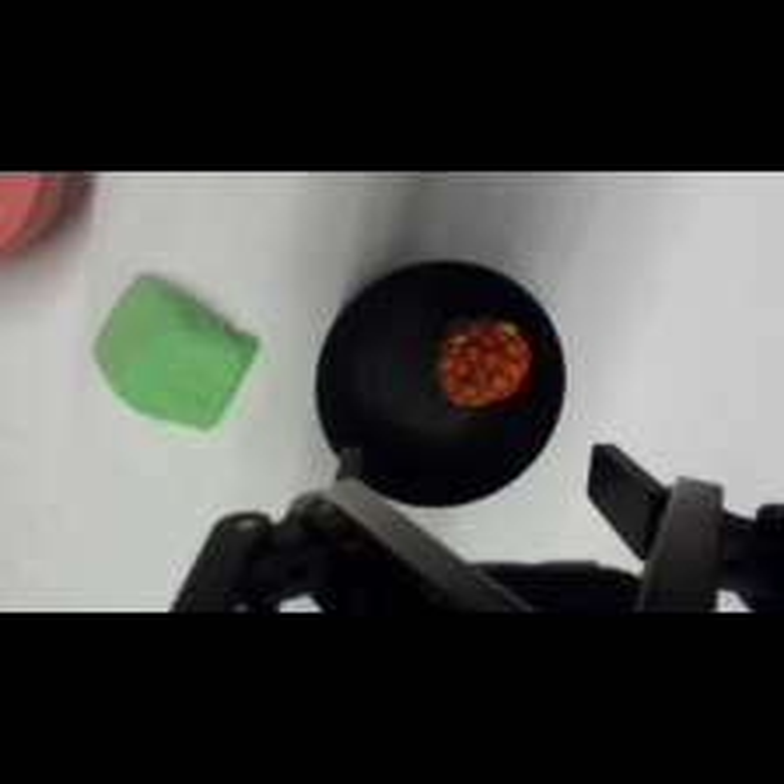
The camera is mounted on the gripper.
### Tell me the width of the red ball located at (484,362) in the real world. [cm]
6.8 cm

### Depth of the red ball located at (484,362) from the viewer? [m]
0.305 m

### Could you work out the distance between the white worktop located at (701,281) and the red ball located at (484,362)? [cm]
21.2 cm

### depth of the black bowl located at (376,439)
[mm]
338 mm

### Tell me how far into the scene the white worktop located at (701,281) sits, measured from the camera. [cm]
35.5 cm

